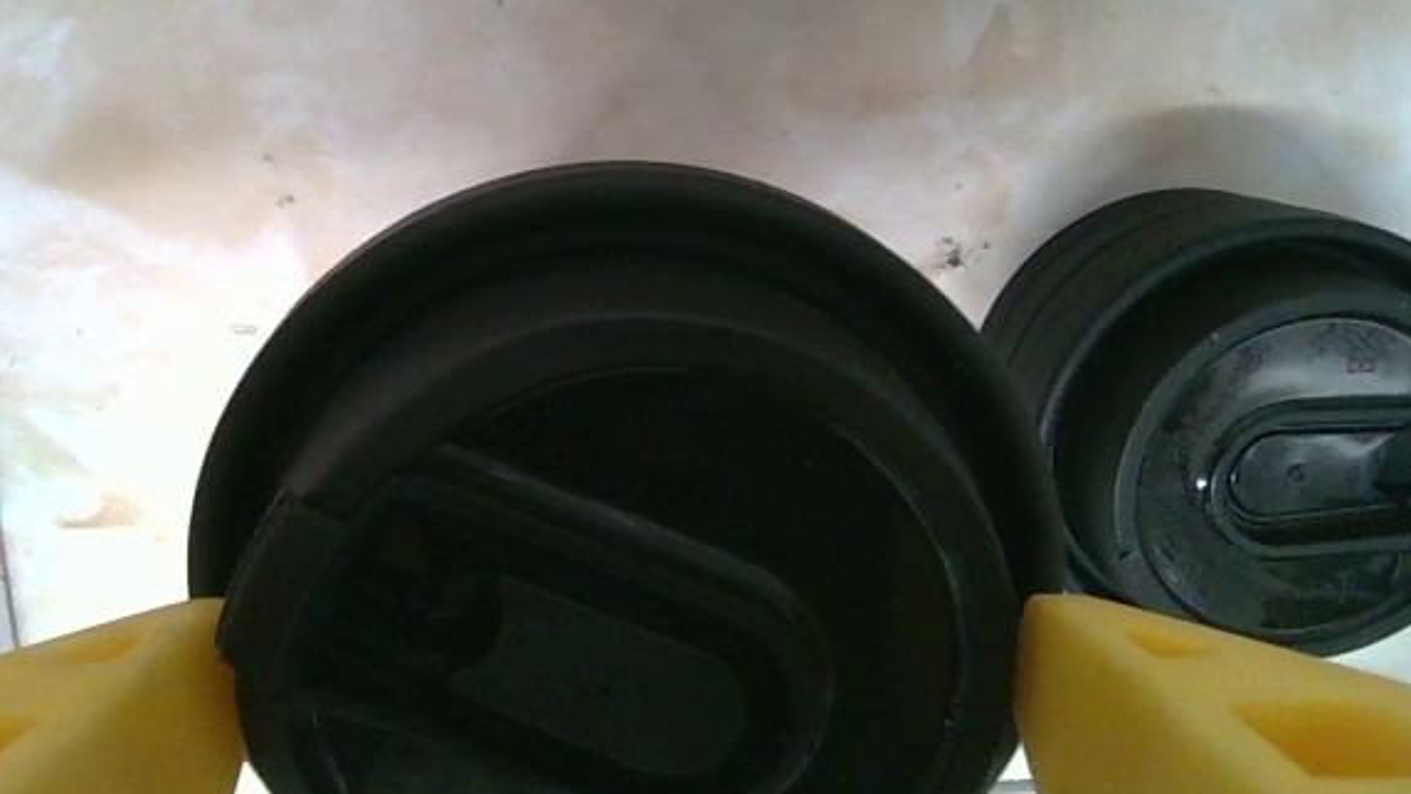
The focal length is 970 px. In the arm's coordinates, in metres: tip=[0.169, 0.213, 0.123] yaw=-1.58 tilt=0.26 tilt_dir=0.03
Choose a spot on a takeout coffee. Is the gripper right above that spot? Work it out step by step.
Takeout coffee: at (630, 516)
Going straight down, the gripper lands at: (636, 645)
Error right in the picture ≈ 0.000 m
Error up in the picture ≈ 0.016 m
Picture right, in the arm's axes = (cos(yaw), sin(yaw)) = (cos(-1.58), sin(-1.58)) = (-0.009, -1.000)
Picture up, in the arm's axes = (-sin(yaw), cos(yaw)) = (1.000, -0.009)
Move = error right × picture right + error up × picture up = 0.000 × (-0.009, -1.000) + 0.016 × (1.000, -0.009) = (0.016, 0.000) m
Target = tip + move = (0.169, 0.213) + (0.016, 0.000) = (0.185, 0.213) m
Distance to move = √(0.016² + 0.000²) = 0.016 m
Lined up (within 0.02 m)? 0.016 < 0.02, so yes
